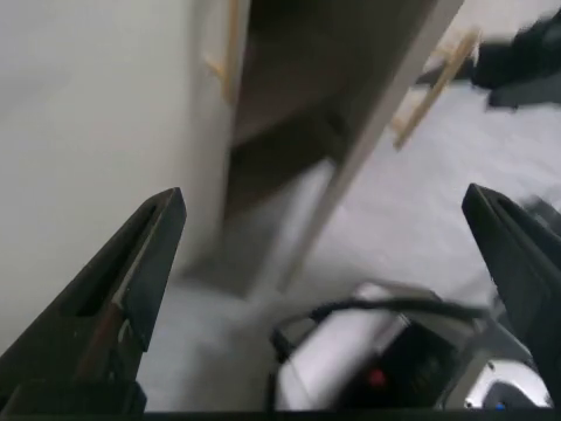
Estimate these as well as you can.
the spot at pixel (210, 267) camera depth (metres): 0.893
sensor-to-spot at pixel (219, 98) distance (metres): 0.424
nearest pick (the spot at pixel (7, 130), the spot at pixel (420, 335)): spot at pixel (7, 130)
